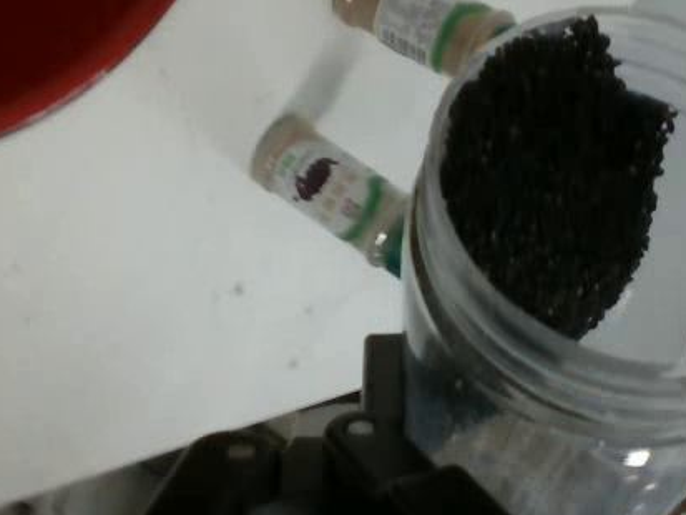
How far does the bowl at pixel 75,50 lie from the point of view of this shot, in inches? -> Roughly 10 inches.
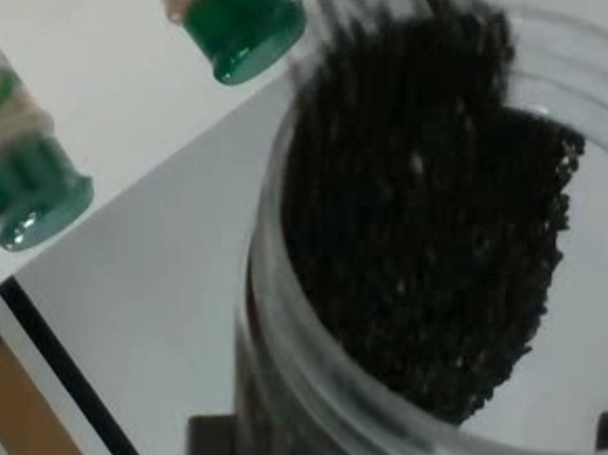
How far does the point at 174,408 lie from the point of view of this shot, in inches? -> Roughly 46 inches.
